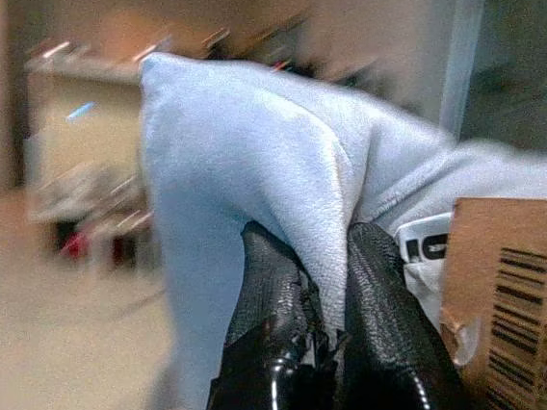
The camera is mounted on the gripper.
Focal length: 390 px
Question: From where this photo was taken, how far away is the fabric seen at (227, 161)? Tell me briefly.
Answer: About 10.1 cm.

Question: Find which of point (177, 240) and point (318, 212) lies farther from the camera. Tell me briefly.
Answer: I'd go with point (177, 240).

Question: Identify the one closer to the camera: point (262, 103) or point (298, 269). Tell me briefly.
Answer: Point (298, 269) is nearer the lens.

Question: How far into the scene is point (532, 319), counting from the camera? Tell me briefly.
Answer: Estimated at 6.7 cm.

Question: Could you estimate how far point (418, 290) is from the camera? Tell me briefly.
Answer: 8.8 cm.

